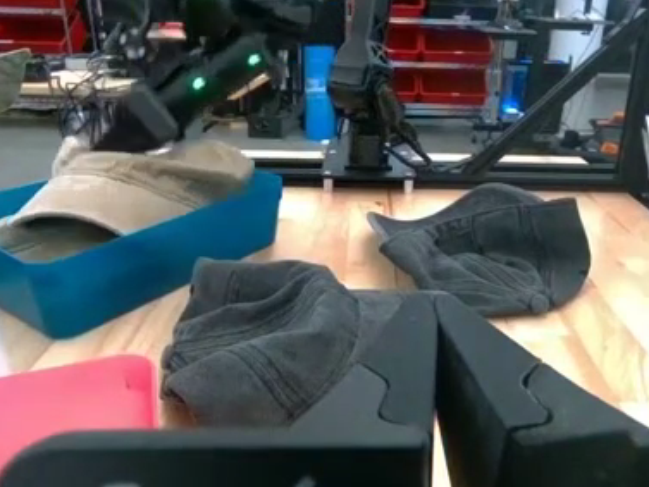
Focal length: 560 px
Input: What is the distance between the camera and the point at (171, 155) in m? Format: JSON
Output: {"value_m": 0.548}
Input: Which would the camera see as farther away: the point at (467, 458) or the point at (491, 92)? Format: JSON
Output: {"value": "point at (491, 92)"}
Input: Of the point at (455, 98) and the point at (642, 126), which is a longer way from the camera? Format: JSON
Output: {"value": "point at (455, 98)"}
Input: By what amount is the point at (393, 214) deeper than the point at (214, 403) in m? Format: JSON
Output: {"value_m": 0.365}
